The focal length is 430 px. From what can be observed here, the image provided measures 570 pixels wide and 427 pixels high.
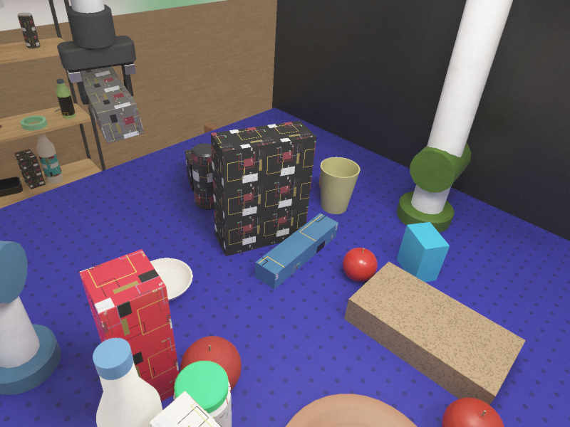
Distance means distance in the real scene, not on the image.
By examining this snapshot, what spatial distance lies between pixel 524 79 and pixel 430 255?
1.349 feet

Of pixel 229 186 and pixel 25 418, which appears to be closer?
pixel 25 418

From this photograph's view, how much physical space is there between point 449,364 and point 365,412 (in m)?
0.134

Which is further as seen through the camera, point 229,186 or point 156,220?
point 156,220

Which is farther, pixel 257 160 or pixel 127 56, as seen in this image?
pixel 127 56

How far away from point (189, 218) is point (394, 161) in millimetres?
560

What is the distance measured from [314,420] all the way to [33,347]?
381 mm

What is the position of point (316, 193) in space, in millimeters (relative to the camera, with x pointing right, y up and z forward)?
(73, 45, 981)

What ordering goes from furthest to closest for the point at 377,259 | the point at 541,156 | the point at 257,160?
1. the point at 541,156
2. the point at 377,259
3. the point at 257,160

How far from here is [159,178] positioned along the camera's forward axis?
39.03 inches

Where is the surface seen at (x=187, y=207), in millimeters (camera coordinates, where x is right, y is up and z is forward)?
(-206, 13, 910)

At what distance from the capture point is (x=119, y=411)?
38.5 cm

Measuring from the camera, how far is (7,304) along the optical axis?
1.666ft

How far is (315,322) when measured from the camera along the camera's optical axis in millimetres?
689

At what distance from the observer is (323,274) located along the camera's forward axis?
0.777 meters

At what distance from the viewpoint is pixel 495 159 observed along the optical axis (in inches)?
36.94

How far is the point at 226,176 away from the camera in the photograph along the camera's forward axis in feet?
2.273

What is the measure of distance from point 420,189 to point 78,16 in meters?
0.711

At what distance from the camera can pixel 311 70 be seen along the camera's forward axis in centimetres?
118.9

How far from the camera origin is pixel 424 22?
0.923 m

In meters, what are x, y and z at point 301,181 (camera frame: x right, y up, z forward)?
(0.030, 0.057, 0.768)

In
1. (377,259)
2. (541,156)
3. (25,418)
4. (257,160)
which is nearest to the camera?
(25,418)

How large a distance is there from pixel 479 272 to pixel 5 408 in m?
0.781
